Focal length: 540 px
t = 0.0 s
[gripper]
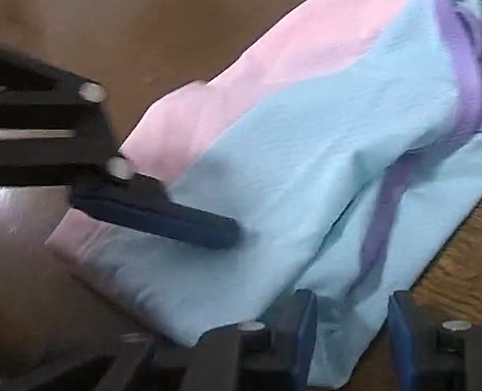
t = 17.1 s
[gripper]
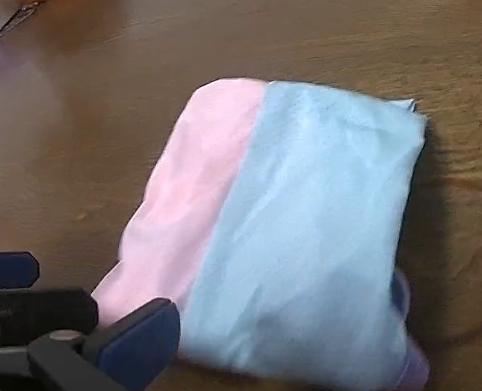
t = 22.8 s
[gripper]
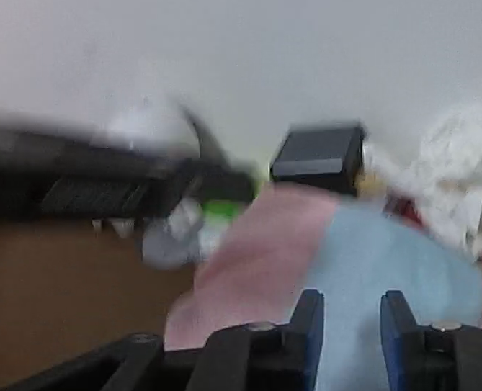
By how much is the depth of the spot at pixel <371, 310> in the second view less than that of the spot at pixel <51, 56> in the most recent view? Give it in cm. 35.5 cm
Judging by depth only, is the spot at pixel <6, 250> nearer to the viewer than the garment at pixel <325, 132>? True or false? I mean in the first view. False
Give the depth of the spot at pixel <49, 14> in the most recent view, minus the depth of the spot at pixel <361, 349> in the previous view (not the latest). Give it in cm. 32.3 cm
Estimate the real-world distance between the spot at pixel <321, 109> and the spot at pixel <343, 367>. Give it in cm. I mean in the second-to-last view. 11.3 cm
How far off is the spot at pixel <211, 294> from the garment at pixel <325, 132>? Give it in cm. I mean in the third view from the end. 8.1 cm
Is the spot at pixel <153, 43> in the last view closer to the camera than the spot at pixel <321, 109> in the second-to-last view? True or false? False
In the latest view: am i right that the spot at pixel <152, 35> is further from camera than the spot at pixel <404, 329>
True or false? True
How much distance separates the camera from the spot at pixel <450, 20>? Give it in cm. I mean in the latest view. 28.5 cm
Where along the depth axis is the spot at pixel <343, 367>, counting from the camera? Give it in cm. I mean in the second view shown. 15.6 cm
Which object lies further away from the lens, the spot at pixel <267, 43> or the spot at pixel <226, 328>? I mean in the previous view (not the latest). The spot at pixel <267, 43>
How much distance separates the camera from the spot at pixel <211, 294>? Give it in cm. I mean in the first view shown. 19.1 cm
